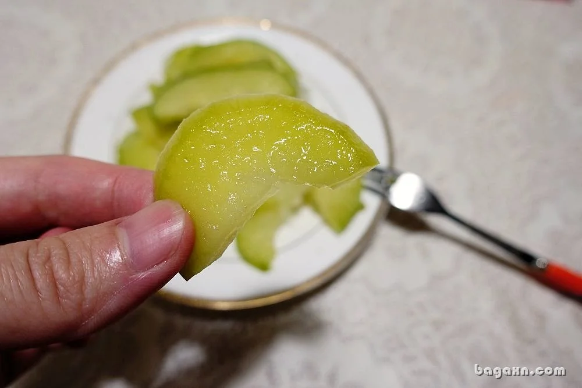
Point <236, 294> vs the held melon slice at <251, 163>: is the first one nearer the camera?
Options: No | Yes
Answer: No
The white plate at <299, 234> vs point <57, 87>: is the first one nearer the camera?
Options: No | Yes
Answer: Yes
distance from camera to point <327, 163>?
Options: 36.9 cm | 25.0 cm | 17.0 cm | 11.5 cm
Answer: 17.0 cm
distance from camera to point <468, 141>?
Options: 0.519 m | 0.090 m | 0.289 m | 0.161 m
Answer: 0.289 m
